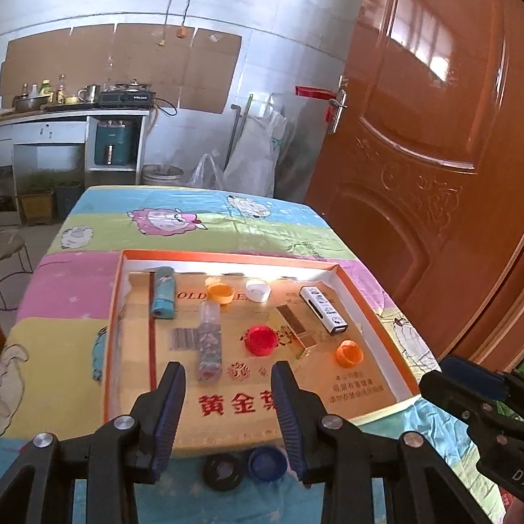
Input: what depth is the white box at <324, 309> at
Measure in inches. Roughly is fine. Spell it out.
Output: thirteen inches
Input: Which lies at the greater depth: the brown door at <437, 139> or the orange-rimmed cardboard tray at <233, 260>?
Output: the brown door
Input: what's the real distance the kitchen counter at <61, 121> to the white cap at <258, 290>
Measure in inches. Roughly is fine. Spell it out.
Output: sixty-two inches
